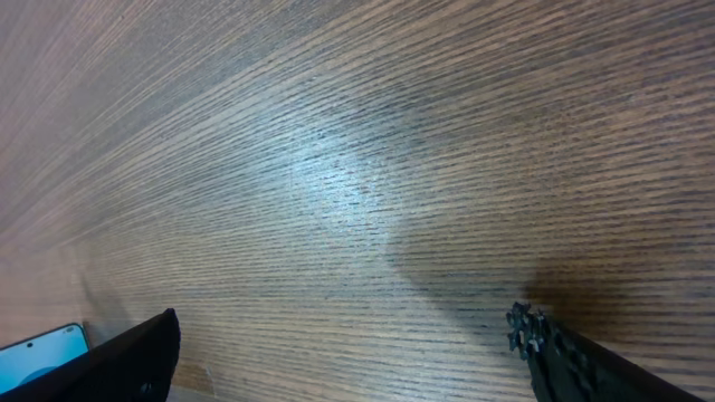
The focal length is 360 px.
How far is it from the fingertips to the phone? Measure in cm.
That's about 29.7 cm.
